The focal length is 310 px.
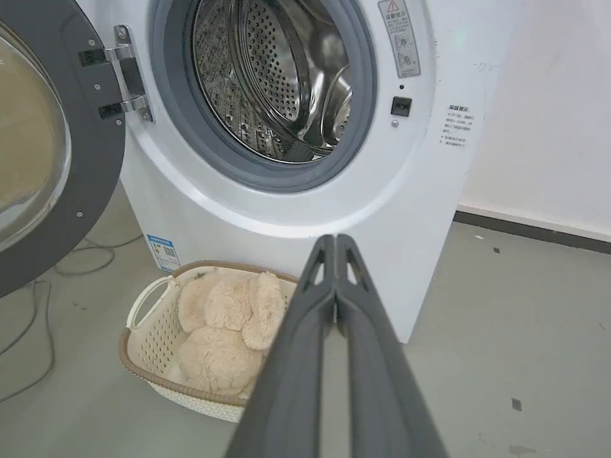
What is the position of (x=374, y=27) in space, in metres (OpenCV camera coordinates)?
(0.076, -0.224, 0.337)

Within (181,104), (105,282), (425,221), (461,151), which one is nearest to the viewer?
(461,151)

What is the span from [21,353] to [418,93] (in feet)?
2.88

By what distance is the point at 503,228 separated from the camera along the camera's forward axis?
3.011 feet

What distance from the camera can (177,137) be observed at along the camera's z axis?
540 millimetres

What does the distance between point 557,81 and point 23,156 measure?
39.65 inches

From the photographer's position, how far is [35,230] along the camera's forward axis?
44.9 cm

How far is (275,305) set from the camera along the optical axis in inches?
20.43

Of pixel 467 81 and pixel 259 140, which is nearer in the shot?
pixel 467 81

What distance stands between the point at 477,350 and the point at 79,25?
34.24 inches

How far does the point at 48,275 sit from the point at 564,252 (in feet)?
4.72

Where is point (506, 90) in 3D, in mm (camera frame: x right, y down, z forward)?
(488, -337, 711)

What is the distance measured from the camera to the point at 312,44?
72.1 cm

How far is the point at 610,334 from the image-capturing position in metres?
0.65

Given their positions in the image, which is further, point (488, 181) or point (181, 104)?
point (488, 181)

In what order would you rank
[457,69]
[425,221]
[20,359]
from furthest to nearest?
[20,359] > [425,221] > [457,69]

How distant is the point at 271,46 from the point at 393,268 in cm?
58.6

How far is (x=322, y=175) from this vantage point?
18.62 inches

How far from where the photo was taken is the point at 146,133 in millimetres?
558

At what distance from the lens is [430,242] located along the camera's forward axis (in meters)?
0.45

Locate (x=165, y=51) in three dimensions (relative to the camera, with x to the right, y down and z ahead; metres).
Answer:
(-0.200, -0.254, 0.453)

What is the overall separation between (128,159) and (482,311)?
822 mm

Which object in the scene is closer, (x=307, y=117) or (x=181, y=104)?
(x=181, y=104)
